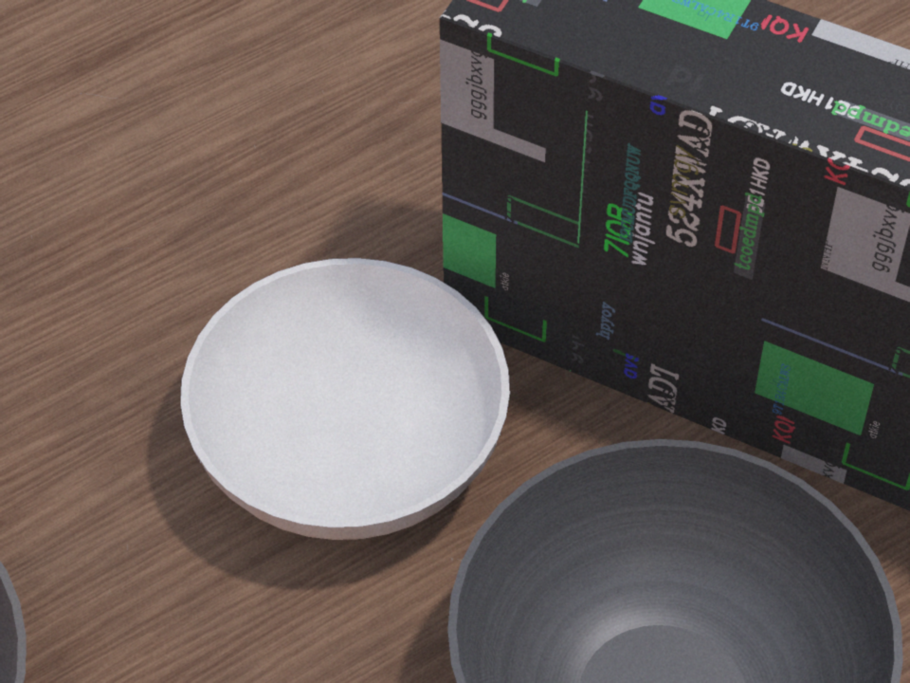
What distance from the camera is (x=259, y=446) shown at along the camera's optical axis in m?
0.890

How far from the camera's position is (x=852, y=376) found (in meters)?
0.828

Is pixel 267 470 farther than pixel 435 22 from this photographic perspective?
No

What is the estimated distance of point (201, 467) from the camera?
35.06 inches

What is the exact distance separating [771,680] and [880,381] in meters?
0.121

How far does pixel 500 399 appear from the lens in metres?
0.858

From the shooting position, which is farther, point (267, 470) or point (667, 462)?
point (267, 470)

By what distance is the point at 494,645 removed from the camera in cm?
81.1

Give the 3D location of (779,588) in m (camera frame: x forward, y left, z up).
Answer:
(0.832, -0.125, -0.095)

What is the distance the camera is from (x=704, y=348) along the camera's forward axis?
0.860 m

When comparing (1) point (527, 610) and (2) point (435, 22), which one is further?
(2) point (435, 22)

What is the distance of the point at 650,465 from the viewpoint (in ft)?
2.723

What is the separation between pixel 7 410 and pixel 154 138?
0.524 feet

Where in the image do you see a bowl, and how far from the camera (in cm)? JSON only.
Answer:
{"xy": [345, 397], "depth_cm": 90.6}

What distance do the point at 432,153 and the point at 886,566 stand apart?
285 millimetres

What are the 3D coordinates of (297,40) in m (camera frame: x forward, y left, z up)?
(1.035, 0.075, 0.144)

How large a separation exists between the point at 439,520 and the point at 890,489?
18.2 centimetres

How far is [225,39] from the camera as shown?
103.5 cm
